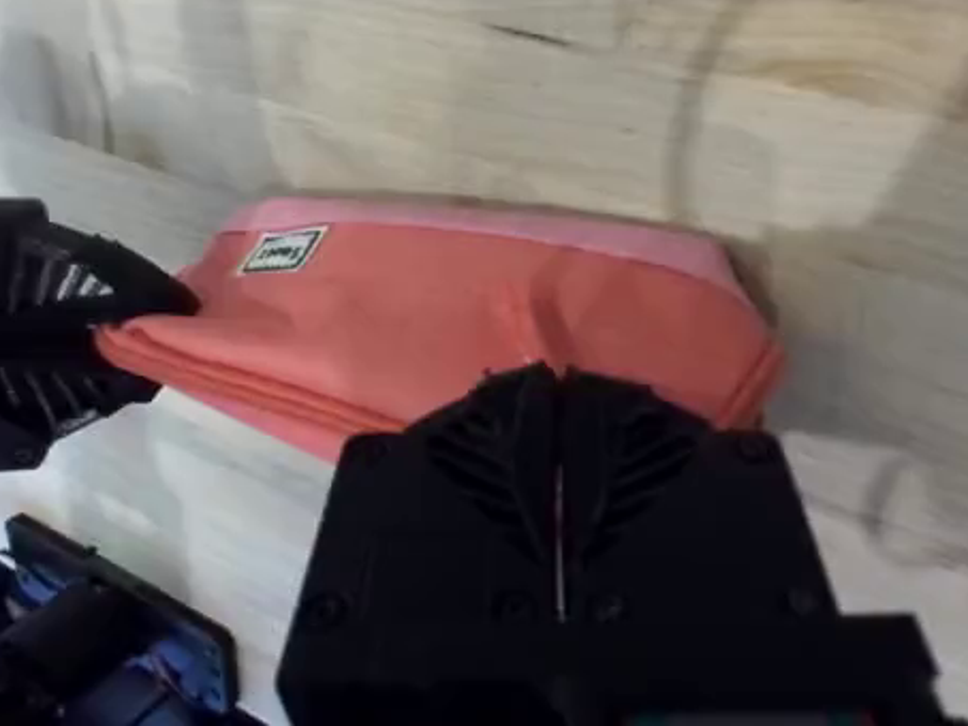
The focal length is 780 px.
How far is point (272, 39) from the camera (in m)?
0.300
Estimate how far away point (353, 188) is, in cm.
31.0
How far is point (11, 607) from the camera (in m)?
0.601
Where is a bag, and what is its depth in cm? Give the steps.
Pixel: (441, 321)
Endpoints: (99, 328), (774, 328)
Apparent size = 774 - 99 = 675 px
Actual size ≈ 22.1 cm
Distance = focal length * actual size / apparent size = 780 * 22.1 / 675 = 25.5 cm
